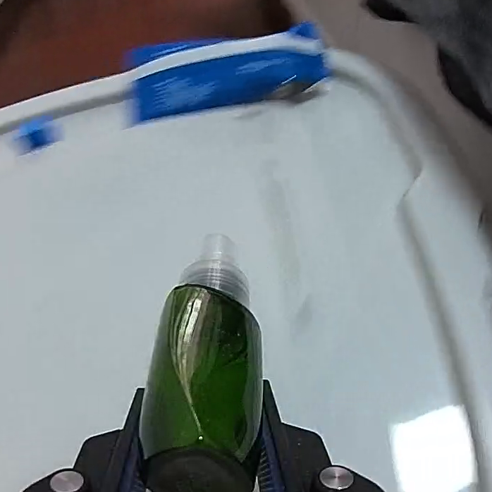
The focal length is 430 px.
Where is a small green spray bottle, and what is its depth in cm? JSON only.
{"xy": [201, 411], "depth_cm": 9.0}
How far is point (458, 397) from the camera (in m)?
0.153
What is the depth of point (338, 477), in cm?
7.6
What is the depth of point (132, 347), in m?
0.193
